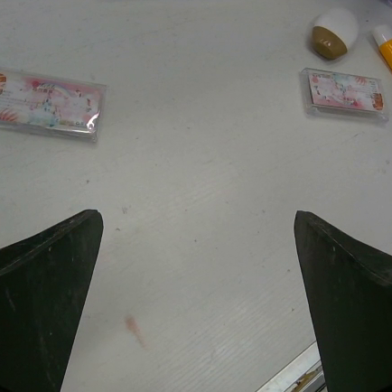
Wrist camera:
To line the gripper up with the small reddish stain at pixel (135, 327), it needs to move 2 in left.
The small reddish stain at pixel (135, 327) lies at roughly 12 in from the camera.
